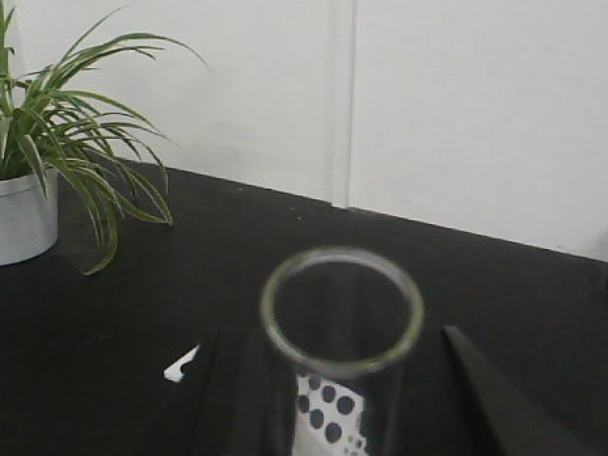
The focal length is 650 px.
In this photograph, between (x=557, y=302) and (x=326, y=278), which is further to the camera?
(x=557, y=302)

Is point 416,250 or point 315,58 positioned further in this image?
point 315,58

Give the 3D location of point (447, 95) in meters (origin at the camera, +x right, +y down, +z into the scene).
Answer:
(0.214, -0.198, 0.952)

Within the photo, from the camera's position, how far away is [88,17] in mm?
1220

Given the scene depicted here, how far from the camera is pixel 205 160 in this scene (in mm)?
1221

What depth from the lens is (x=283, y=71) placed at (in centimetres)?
106.6

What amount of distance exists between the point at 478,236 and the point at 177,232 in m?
0.468

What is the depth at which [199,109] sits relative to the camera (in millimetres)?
1179

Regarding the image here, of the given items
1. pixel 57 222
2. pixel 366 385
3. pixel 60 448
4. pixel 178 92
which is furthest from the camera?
pixel 178 92

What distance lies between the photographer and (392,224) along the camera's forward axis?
3.418ft

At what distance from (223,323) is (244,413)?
71.2cm

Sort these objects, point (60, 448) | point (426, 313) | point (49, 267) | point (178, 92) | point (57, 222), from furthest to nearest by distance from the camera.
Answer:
point (178, 92)
point (57, 222)
point (49, 267)
point (426, 313)
point (60, 448)

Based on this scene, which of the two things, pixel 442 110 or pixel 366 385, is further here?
pixel 442 110

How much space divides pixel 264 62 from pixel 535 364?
0.644 meters

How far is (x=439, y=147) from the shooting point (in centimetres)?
99.0

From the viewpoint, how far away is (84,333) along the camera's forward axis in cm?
77.2

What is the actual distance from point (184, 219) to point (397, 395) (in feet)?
3.237

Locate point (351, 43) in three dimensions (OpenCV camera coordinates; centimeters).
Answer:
(7.4, -28.5, 99.0)

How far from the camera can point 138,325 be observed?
31.07 inches

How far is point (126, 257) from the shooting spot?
937 millimetres

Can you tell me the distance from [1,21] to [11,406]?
0.574m

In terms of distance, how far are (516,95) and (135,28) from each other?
686 millimetres

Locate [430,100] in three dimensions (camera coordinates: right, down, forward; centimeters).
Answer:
(19.1, -19.4, 96.7)
